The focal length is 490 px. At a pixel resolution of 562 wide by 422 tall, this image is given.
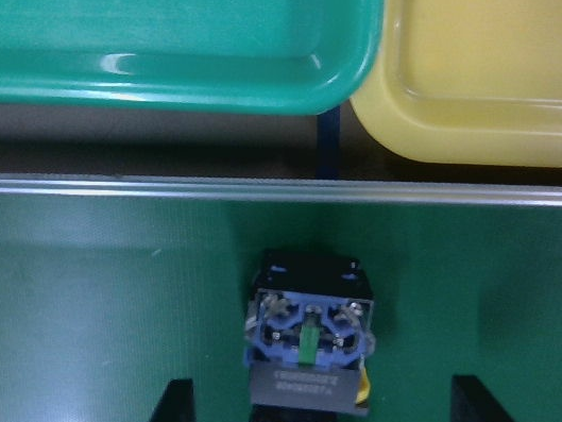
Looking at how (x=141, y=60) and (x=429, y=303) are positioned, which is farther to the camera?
(x=141, y=60)

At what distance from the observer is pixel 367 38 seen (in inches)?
7.11

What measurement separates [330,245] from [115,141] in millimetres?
118

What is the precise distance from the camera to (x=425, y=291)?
0.166 m

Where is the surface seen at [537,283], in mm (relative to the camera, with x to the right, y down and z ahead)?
(86, 24, 165)

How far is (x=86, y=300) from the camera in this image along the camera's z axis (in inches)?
6.67

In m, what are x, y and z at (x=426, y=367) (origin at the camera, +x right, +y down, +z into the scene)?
(0.051, 0.055, 0.173)

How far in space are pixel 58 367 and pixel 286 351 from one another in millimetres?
85

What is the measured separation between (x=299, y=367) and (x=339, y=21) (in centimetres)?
12.7

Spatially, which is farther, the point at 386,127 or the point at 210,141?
the point at 210,141

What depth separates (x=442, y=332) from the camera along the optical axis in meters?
0.170

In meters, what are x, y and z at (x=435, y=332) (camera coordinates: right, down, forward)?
(0.053, 0.042, 0.170)

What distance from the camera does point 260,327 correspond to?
0.153m

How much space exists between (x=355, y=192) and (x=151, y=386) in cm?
10.0

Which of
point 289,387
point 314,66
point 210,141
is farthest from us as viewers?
point 210,141

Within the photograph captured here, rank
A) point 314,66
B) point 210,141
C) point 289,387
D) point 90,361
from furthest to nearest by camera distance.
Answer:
point 210,141, point 314,66, point 90,361, point 289,387

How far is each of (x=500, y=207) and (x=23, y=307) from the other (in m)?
0.164

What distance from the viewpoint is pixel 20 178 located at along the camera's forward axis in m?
0.174

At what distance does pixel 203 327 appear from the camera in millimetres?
171

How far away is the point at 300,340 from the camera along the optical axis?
0.498 feet

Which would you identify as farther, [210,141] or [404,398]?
[210,141]

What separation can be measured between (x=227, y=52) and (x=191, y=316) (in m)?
0.111

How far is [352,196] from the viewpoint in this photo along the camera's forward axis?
16.0cm
